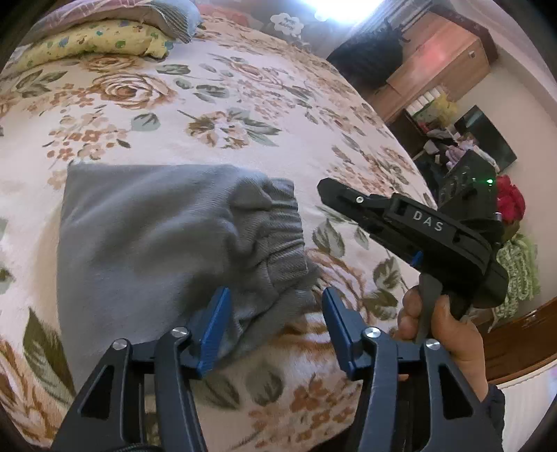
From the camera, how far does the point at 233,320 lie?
0.425ft

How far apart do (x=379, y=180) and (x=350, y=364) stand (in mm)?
497

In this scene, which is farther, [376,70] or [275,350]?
[376,70]

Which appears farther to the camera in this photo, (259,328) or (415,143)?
(415,143)

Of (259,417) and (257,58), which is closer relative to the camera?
(259,417)

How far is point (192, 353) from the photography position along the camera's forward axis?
0.217 ft

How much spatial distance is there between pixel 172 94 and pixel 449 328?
0.461 meters

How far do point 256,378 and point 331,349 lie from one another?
84 millimetres

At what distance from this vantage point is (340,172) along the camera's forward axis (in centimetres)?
38.4

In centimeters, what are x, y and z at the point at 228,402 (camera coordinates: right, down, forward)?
(-3.7, 13.1, 12.8)

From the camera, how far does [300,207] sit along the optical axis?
28.0cm

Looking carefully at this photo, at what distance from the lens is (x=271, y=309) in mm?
143

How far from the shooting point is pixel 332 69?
107.4cm

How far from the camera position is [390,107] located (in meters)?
1.648

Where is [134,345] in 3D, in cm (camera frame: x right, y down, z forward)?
(-5.9, 4.6, 6.6)

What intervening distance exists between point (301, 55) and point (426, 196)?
1.025m

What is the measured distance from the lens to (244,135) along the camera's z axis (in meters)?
0.303

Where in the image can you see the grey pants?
[146,236]
